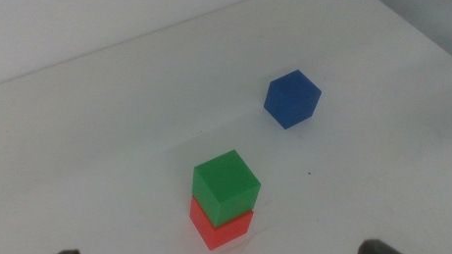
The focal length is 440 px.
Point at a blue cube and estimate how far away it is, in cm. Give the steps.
Pixel: (293, 94)
Endpoints: (274, 81), (310, 117)
Apparent size = √((310 - 274)² + (117 - 81)²) = 51 px
Physical size ≈ 7.4 cm
Distance = focal length · physical size / apparent size = 440 · 7.4 / 51 = 63.8 cm
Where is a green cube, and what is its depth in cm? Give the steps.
Pixel: (226, 184)
Endpoints: (211, 160), (239, 214)
Apparent size = √((239 - 211)² + (214 - 160)²) = 61 px
Physical size ≈ 6.4 cm
Distance = focal length · physical size / apparent size = 440 · 6.4 / 61 = 46.2 cm
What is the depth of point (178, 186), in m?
0.564
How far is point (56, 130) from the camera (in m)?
0.603
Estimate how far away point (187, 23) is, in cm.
77.1
